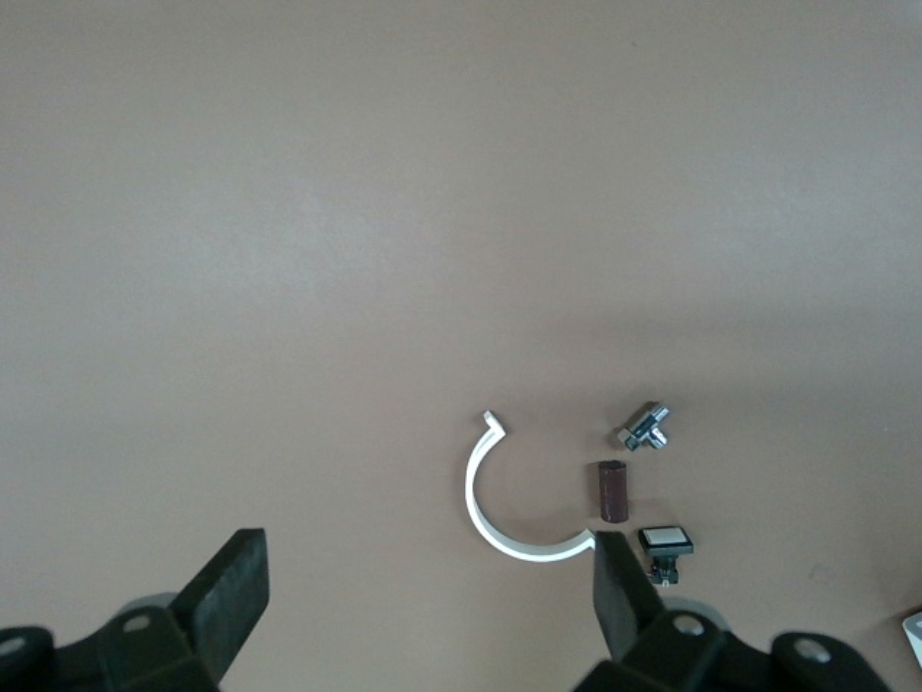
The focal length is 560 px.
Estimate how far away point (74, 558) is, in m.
0.637
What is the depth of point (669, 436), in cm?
60.6
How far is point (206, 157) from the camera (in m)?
0.575
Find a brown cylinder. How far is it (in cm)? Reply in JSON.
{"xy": [612, 472], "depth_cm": 58.6}
